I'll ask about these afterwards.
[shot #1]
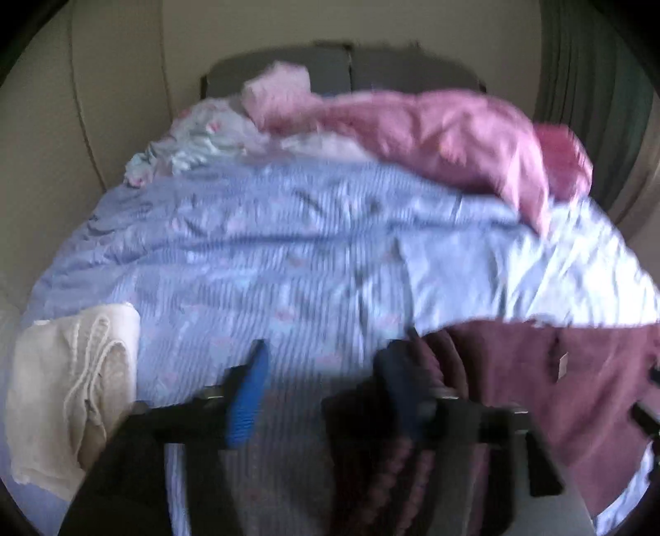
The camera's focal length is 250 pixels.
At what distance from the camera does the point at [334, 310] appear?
The camera sees the point at [334, 310] at a depth of 24.6 cm.

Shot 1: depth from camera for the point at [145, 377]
The distance from the camera to the point at [145, 377] is 19.3 cm.

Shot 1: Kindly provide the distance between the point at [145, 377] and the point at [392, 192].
The point at [145, 377] and the point at [392, 192] are 39.4 cm apart.

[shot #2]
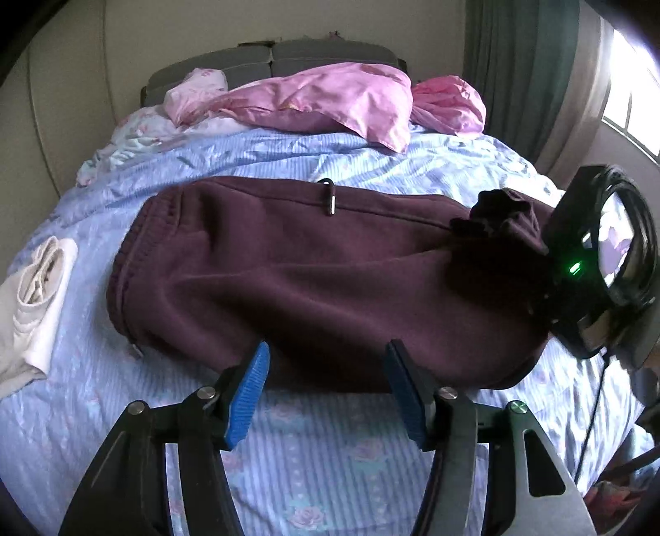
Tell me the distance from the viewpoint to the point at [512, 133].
From the lens, the point at [512, 133] is about 116.7 cm away.

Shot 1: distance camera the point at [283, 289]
Along the camera's viewing axis, the point at [283, 289] is 26.3 cm out.

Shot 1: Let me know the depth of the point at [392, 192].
Along the camera's viewing axis, the point at [392, 192] is 35.2 cm out.

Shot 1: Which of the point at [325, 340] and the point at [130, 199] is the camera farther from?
Of the point at [325, 340] and the point at [130, 199], the one with the larger depth is the point at [130, 199].

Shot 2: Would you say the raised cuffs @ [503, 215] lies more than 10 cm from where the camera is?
yes

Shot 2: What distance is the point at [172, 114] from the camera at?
From where the picture was taken, the point at [172, 114] is about 62.3 cm away.

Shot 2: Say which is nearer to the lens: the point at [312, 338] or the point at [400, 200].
Between the point at [400, 200] and the point at [312, 338], the nearer to the camera turns out to be the point at [312, 338].

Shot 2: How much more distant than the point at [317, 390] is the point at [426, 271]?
With the point at [317, 390] set to zero depth, the point at [426, 271] sits at 4.1 cm.

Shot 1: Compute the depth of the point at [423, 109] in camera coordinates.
Measured from the camera, the point at [423, 109] is 38.7 cm away.

